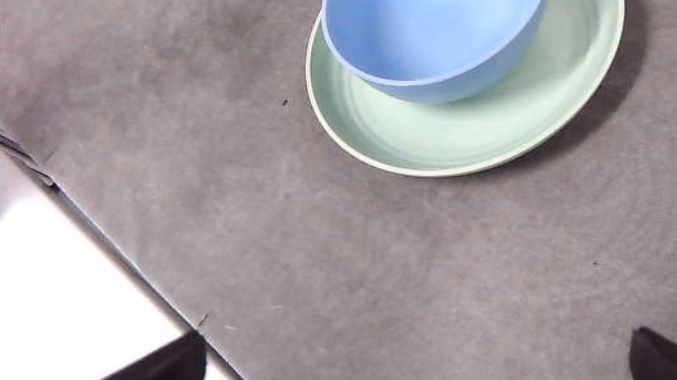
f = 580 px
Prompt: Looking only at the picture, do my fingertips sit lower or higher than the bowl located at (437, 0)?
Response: Lower

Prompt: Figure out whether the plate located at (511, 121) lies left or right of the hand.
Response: Right

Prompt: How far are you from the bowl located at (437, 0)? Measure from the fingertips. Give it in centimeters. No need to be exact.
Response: 31 centimeters

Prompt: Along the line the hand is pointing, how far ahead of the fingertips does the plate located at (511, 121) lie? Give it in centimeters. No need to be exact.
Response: 23 centimeters

